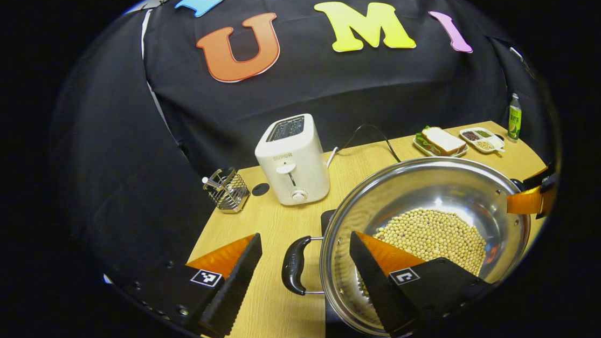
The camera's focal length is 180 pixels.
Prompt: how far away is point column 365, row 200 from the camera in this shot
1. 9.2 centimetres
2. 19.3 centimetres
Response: 2

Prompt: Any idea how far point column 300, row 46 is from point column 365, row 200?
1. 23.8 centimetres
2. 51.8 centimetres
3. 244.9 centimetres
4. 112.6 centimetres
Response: 2

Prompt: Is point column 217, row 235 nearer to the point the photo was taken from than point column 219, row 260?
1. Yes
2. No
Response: 2

